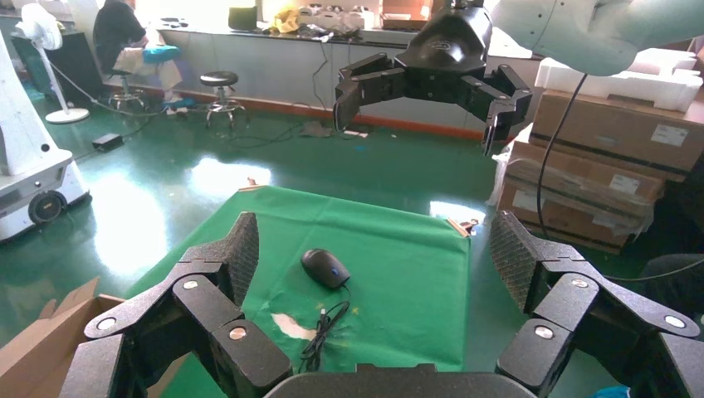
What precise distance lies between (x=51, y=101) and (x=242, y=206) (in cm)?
247.8

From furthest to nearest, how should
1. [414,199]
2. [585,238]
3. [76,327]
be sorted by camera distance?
[414,199] → [585,238] → [76,327]

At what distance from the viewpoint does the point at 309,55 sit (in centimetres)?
222.3

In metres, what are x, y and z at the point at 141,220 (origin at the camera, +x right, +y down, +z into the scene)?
(-0.775, 0.064, 1.317)

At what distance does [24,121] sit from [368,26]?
5.289 feet

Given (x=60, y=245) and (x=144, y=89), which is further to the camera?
(x=144, y=89)

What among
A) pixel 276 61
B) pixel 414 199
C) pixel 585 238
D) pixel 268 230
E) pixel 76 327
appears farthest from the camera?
pixel 276 61

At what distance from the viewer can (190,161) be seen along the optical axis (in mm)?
1724

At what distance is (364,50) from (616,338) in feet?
7.101

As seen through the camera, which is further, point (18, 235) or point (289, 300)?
point (18, 235)

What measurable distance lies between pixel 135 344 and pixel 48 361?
58.4 centimetres

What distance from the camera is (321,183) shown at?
1607 mm

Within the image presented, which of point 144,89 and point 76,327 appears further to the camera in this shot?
point 144,89

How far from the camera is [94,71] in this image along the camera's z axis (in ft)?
8.470

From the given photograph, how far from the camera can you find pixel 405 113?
222.8 centimetres

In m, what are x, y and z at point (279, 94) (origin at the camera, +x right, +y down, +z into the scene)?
(-0.497, -0.741, 2.441)

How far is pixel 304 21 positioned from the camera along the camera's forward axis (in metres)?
2.126

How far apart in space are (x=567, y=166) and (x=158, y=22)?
9.136 ft

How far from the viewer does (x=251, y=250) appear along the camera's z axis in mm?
146

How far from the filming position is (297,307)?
665mm

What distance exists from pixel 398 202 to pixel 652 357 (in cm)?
141.9

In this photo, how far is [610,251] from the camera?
110.4 cm

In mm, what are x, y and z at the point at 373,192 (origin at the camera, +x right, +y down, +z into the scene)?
(87, -46, 1562)
